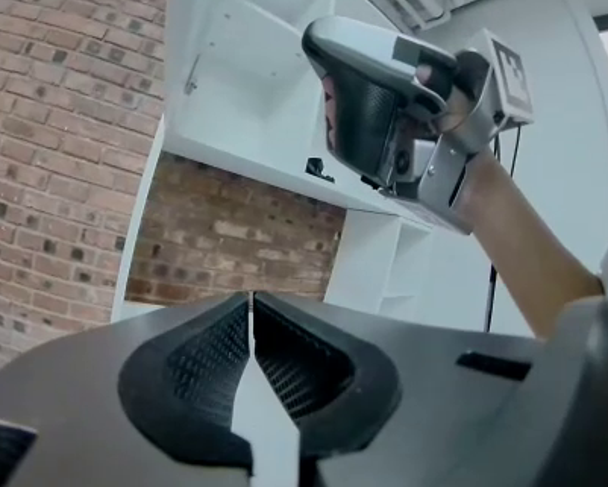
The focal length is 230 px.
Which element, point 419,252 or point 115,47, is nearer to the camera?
point 115,47

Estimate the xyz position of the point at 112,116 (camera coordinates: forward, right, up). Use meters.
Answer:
(0.415, -0.513, 0.325)

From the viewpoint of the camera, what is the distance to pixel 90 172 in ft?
1.390

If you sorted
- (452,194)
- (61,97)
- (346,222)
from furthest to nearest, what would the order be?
1. (346,222)
2. (61,97)
3. (452,194)

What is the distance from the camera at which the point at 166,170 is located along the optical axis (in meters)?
0.548

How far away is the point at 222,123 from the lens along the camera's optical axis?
0.545 m

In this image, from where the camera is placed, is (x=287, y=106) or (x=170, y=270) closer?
(x=287, y=106)

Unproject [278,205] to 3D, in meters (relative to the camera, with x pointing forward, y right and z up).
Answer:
(0.812, -0.090, 0.134)

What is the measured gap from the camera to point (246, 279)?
811 mm

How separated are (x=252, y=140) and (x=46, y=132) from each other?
23.76 inches

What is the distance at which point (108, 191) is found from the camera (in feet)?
1.540

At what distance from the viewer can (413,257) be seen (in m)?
0.962

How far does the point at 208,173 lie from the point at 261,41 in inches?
16.08

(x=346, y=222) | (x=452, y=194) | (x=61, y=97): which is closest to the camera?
(x=452, y=194)

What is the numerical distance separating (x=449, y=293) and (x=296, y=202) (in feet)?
2.434

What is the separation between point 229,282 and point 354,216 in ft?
1.671

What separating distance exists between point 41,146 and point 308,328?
0.759 meters

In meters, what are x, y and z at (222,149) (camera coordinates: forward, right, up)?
(0.361, -0.142, 0.164)

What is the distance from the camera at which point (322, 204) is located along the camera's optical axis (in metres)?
0.936

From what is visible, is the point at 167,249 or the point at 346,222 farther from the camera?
the point at 346,222

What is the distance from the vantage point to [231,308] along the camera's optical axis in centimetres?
9.6

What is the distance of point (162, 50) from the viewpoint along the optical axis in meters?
0.433
